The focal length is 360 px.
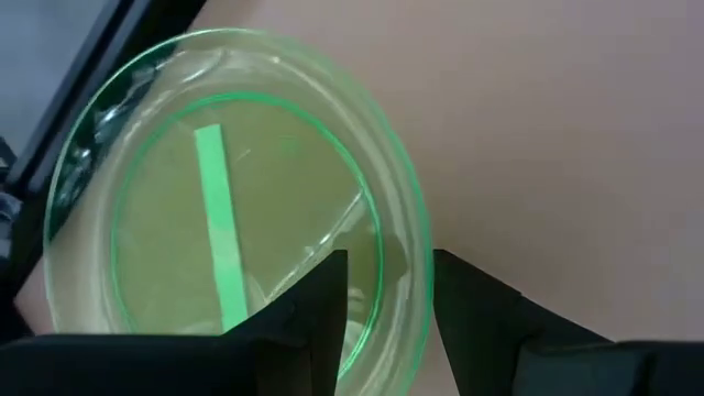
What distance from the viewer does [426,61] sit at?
0.11 m

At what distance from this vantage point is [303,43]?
4.97 inches

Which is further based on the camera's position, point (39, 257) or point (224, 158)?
point (39, 257)

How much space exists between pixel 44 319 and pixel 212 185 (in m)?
0.12

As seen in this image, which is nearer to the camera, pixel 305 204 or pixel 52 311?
pixel 305 204

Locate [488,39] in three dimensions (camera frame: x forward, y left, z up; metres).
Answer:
(0.105, -0.040, 0.049)

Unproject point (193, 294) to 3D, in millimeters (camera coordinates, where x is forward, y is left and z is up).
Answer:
(138, 63, -36)

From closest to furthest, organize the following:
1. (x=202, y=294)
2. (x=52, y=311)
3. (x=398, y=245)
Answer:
(x=398, y=245) → (x=202, y=294) → (x=52, y=311)

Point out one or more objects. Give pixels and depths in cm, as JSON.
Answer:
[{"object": "small translucent neon-green plate", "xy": [297, 182], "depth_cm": 12.5}]

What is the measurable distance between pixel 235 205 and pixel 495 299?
0.10 metres

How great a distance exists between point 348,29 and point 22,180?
0.542ft

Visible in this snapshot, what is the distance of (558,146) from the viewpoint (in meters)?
0.10

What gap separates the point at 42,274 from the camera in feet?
0.57

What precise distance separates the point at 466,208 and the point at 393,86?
4.6 cm

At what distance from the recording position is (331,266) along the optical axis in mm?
91

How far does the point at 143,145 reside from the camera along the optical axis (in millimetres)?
145

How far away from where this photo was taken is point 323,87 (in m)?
0.12

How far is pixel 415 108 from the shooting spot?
0.371 ft
